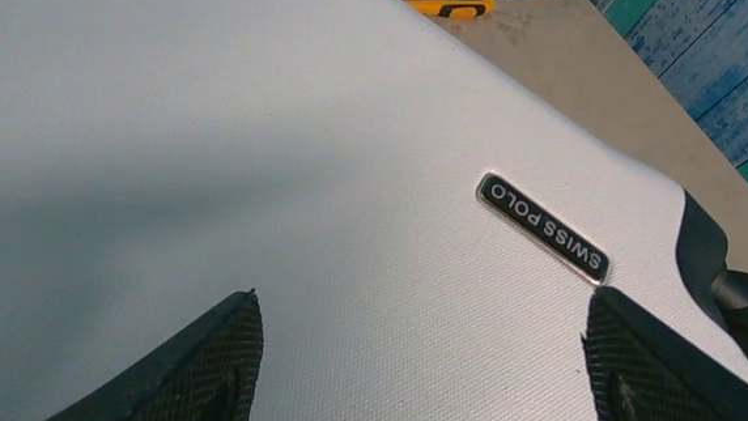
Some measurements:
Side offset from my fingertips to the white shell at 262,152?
2.0 inches left
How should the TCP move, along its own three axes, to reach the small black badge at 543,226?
1.7 inches right, 1.5 inches down, 3.1 inches forward
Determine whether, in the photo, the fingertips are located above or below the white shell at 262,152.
below
